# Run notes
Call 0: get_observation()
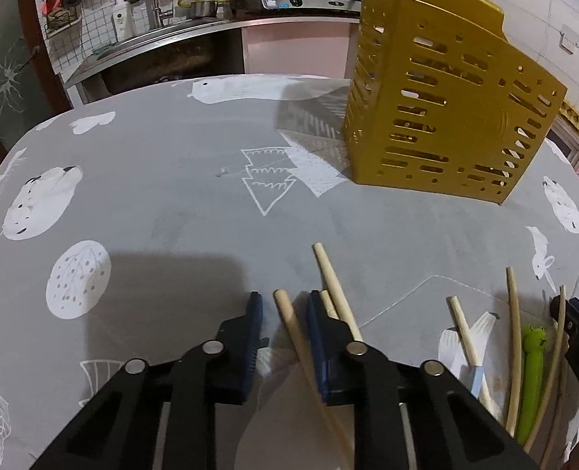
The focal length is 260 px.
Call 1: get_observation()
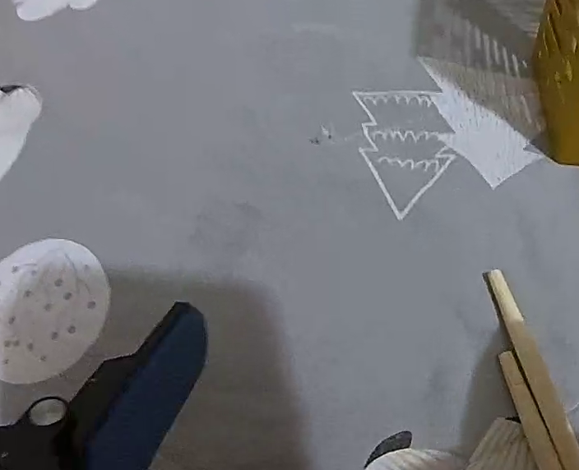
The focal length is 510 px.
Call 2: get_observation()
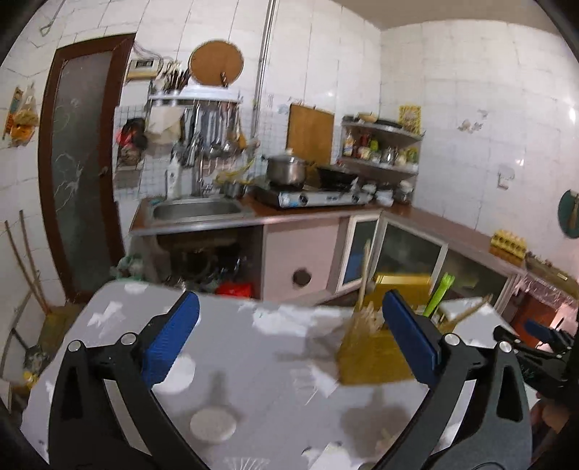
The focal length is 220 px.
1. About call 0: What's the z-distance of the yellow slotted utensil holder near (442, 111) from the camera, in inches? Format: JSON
{"value_in": 5}
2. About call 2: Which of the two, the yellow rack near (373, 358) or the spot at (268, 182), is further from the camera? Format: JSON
{"value": "spot at (268, 182)"}
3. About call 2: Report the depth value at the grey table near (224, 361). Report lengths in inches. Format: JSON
{"value_in": 12}
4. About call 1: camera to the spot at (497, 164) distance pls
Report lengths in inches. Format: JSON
{"value_in": 7}
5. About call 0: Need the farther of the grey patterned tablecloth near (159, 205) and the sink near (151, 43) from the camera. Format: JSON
{"value": "sink"}
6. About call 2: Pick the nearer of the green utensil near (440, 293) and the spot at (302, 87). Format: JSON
{"value": "green utensil near (440, 293)"}
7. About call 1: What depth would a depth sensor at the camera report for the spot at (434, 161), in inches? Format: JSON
{"value_in": 7}
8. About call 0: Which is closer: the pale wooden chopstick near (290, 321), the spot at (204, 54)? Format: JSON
{"value": "pale wooden chopstick near (290, 321)"}
